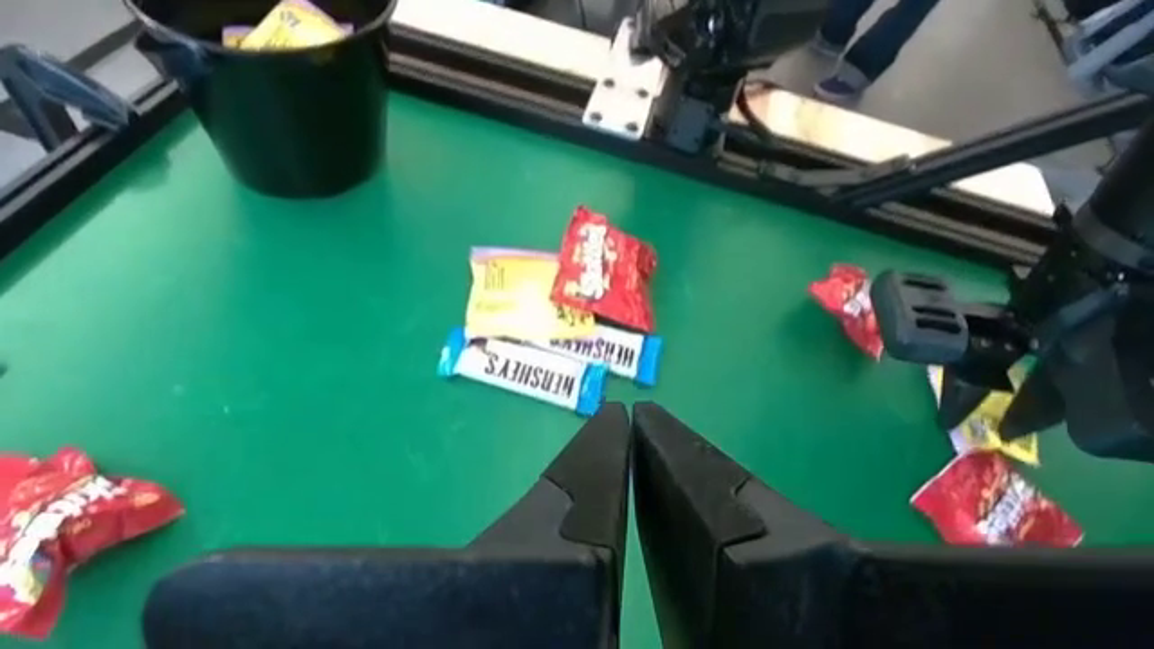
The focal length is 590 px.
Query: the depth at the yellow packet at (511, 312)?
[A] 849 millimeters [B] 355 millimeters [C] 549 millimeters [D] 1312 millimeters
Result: B
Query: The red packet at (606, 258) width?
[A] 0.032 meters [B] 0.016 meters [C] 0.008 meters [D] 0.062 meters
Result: D
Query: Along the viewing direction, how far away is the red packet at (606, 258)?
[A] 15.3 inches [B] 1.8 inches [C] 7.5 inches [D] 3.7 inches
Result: A
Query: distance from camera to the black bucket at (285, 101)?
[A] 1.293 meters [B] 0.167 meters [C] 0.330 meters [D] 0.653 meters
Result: C
